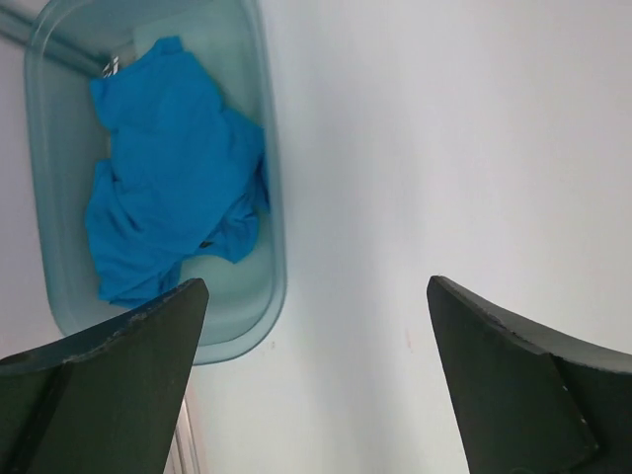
How far away from the viewer does the teal tub at (275, 286) sit in cm? Format: JSON
=> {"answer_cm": 32.7}
the depth at the crumpled blue t-shirt at (168, 168) in cm? Format: JSON
=> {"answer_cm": 37.6}
Where along the depth axis is the spot at (492, 392), counting from the camera in cm? Format: JSON
=> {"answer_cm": 9.5}
Which is nearer in depth, the spot at (3, 227) or the spot at (42, 414)? Format: JSON
=> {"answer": "spot at (42, 414)"}
Find the real distance, not the image one, between the spot at (492, 392) and the spot at (3, 227). Measure in cm. Format: JSON
=> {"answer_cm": 41.6}
For this image, determine the depth of the spot at (55, 163). Measure in cm. Format: JSON
=> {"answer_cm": 39.8}
depth of the spot at (387, 409)
Measure in cm. Format: JSON
=> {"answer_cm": 38.1}
how far is the spot at (387, 409) from the crumpled blue t-shirt at (168, 168) in real life
Measure in cm. Format: JSON
=> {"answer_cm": 32.1}
